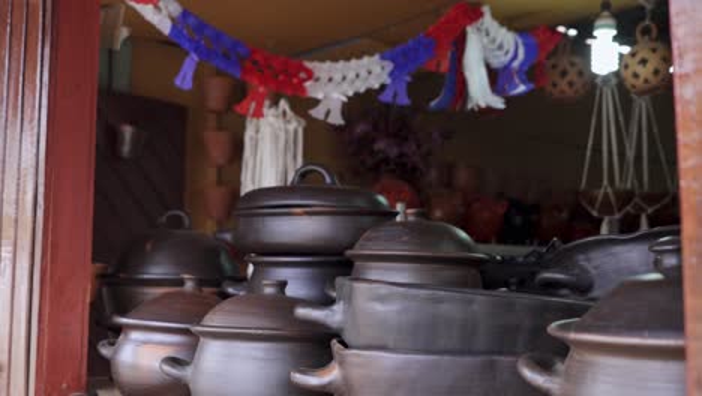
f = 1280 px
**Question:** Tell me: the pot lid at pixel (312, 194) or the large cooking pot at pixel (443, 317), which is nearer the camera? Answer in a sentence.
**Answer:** Measured from the camera, the closer of the pot lid at pixel (312, 194) and the large cooking pot at pixel (443, 317) is the large cooking pot.

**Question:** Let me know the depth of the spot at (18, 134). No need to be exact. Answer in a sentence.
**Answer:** The distance between the lens and the spot at (18, 134) is 234 centimetres.

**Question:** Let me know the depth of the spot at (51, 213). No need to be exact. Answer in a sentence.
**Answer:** Measured from the camera, the spot at (51, 213) is 233 centimetres away.

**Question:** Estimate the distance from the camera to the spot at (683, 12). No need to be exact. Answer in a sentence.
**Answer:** The estimated depth of the spot at (683, 12) from the camera is 174 centimetres.

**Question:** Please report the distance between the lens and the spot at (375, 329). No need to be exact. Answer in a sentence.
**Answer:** The depth of the spot at (375, 329) is 199 centimetres.

